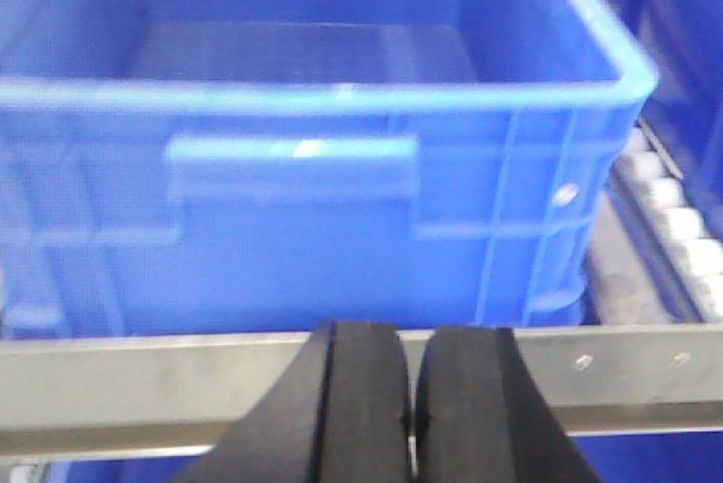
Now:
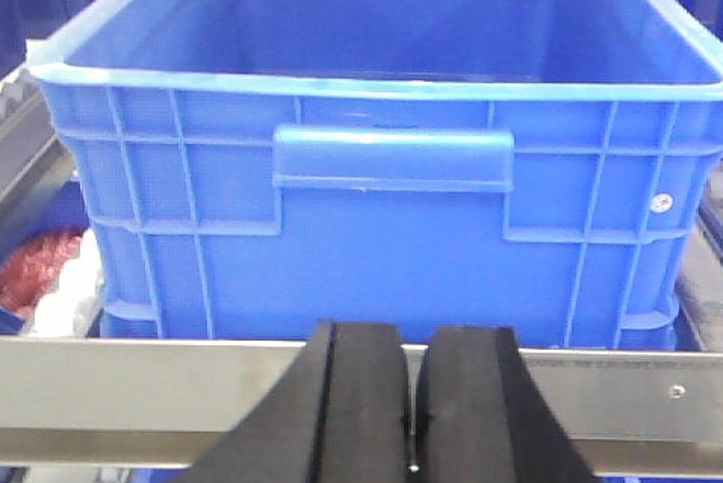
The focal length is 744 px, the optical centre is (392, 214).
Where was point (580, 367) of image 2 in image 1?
hidden
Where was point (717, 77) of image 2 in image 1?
[618, 74]
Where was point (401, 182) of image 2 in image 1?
[305, 190]
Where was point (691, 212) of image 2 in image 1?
[596, 196]
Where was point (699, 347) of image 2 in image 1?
[604, 320]
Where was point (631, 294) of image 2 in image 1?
[539, 279]
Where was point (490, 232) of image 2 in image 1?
[398, 231]
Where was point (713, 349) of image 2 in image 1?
[616, 321]
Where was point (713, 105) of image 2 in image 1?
[611, 110]
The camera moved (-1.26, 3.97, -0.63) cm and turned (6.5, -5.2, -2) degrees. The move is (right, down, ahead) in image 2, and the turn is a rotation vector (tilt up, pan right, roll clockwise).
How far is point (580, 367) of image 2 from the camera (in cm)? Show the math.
In image 1: hidden, so can't triangulate
Depth: about 39.3 cm
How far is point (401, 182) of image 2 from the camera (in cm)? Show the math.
In image 1: (305, 190)
Lens distortion: small
Corrected for the turn = (305, 190) rotated by (-6.5, 5.2, 2) degrees = (372, 273)
Shift in y = 273 - 182 = 91 px
Pixels from centre = 273 - 214 = 59 px
Depth = (focal length * move down - pixels from centre * move ahead) / shift = (744 * 3.97 - 59 * (-0.63)) / 91 = (2953.68 - (-37.17)) / 91 = 2990.85 / 91 = 32.9 cm
